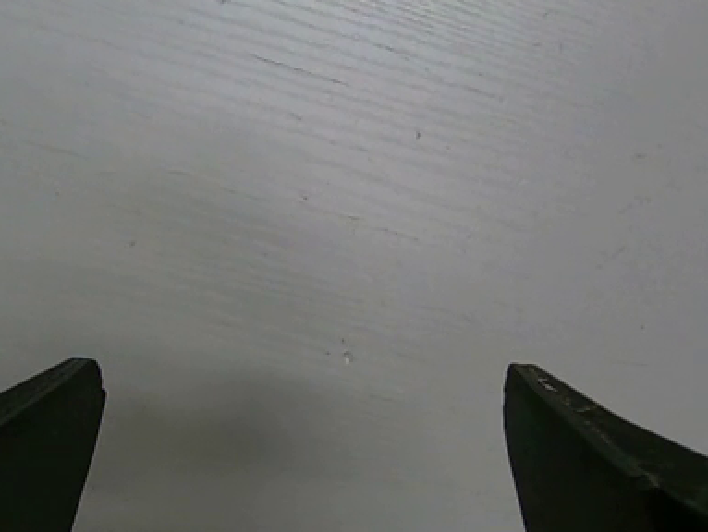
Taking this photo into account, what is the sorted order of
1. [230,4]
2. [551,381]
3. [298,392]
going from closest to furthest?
1. [551,381]
2. [230,4]
3. [298,392]

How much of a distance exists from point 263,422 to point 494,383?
0.083 m

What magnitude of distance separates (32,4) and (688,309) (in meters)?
0.246

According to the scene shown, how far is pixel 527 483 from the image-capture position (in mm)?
132

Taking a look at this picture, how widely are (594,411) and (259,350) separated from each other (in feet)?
0.483

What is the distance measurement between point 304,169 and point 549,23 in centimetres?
9.6

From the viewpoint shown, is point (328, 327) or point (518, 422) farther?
point (328, 327)

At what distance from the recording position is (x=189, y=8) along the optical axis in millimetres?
225

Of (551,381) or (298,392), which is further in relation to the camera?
(298,392)

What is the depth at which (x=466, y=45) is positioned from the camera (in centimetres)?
24.3

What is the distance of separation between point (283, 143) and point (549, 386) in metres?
0.137

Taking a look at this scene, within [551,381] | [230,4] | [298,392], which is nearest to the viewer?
[551,381]

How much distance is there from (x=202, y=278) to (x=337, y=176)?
0.055 m

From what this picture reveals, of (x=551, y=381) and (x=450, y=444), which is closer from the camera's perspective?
(x=551, y=381)

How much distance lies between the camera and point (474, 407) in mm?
260

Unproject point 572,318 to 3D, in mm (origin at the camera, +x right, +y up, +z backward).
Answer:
(78, -19, -263)

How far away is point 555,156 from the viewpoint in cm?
25.4

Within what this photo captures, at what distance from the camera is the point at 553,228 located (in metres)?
0.257

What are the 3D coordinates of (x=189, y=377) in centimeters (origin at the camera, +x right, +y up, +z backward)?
(-5.5, -3.8, -24.0)

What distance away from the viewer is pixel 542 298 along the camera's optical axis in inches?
10.22

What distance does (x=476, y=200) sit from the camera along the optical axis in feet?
0.821

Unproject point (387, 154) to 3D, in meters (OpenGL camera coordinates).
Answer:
(0.011, 0.037, -0.243)

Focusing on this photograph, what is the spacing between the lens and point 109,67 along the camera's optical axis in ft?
0.732
